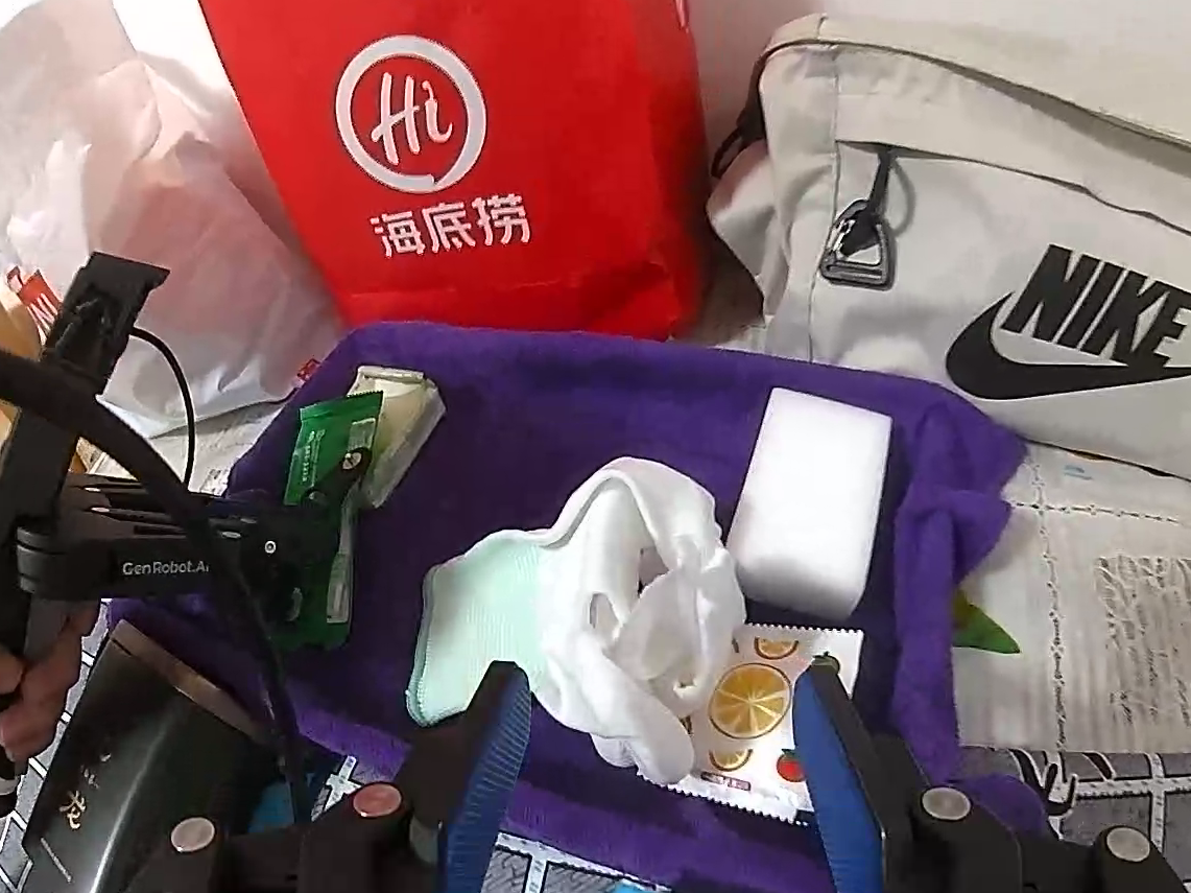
Prompt: Teleop here, how wide is the white sponge block so I can set the jaws?
Response: roughly 4.9 cm

Prompt: How far do you reckon the grey Nike bag located at column 1046, row 253 is from the purple towel located at column 605, row 410?
Response: roughly 21.3 cm

Prompt: Next, the distance between the mint cuff located at column 485, row 618 and the green packet located at column 314, row 453.
Response: roughly 13.9 cm

Prompt: If you stretched a string from the fruit-print sachet located at column 753, row 713 straight to the red paper bag located at column 481, row 117, how long would it be?
Response: roughly 26.8 cm

